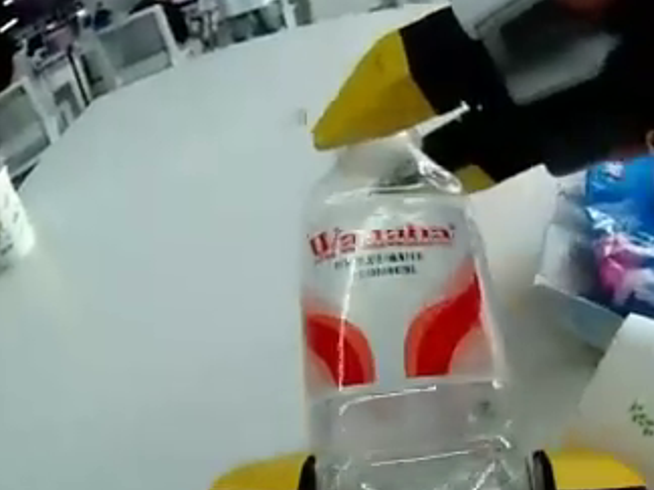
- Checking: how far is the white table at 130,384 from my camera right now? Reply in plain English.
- From the look of it, the white table at 130,384 is 19.8 cm from the camera.
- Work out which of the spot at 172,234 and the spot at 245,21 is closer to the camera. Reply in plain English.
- Weighing the spot at 172,234 against the spot at 245,21 for camera distance, the nearer is the spot at 172,234.
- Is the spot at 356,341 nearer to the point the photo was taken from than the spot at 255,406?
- Yes.
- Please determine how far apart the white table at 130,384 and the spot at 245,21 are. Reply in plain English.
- Going straight from the white table at 130,384 to the spot at 245,21 covers 270.6 cm.
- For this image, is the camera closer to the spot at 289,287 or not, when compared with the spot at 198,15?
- Yes.
